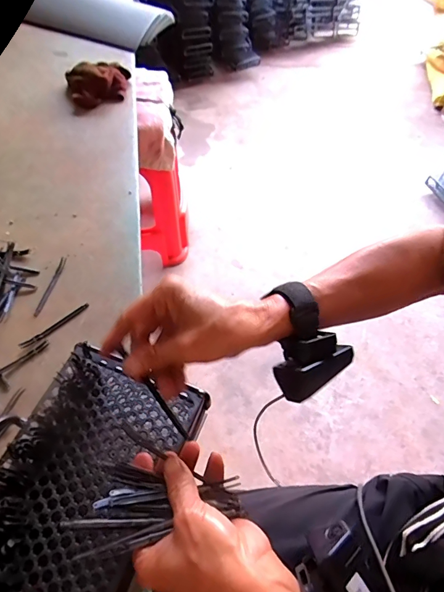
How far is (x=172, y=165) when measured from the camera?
3.387ft

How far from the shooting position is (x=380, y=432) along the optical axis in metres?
1.03

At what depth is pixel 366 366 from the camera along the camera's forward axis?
1.14 metres

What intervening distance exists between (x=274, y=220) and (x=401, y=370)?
66.9cm

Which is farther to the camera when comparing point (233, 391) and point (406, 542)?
point (233, 391)

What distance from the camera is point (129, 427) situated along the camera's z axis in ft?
1.18

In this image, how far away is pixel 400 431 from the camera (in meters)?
1.04

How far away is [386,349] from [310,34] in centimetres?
157.6

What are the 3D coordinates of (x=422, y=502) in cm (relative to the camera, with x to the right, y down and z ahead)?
(21.4, 22.1, 42.2)

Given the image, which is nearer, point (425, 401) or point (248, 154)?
point (425, 401)

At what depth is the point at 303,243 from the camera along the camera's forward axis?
1417 mm

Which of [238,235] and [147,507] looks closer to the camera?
[147,507]

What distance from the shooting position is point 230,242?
1.34 m

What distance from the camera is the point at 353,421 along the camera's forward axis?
104.0 cm

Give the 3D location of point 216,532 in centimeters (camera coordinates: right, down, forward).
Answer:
(-0.4, 14.9, 24.8)

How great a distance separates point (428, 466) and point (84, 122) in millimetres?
1122

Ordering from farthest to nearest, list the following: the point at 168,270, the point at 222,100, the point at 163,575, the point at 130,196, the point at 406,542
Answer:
the point at 222,100, the point at 168,270, the point at 130,196, the point at 406,542, the point at 163,575

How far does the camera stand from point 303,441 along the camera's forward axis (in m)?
0.99

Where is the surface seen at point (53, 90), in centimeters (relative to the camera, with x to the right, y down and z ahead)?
(-34.4, -41.8, 80.1)

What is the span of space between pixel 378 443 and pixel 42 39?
4.172 ft

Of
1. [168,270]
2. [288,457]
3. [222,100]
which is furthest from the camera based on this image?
[222,100]

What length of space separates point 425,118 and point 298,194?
682mm

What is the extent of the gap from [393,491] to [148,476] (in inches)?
11.31
